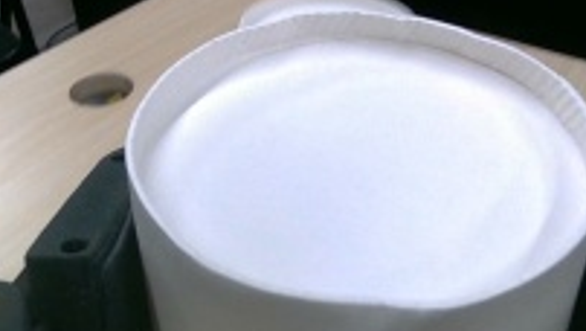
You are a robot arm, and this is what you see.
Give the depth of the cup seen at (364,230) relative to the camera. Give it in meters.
It's 0.072 meters away.

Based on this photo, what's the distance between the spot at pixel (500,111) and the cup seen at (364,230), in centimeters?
Somewhere around 2.8 centimeters.

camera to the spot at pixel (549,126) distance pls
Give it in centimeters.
It's about 8.3 centimeters away.

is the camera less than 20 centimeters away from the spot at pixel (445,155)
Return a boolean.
true

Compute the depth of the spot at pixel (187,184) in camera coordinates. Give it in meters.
0.077 meters from the camera.

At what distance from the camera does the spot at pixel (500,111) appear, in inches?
3.4 inches from the camera.

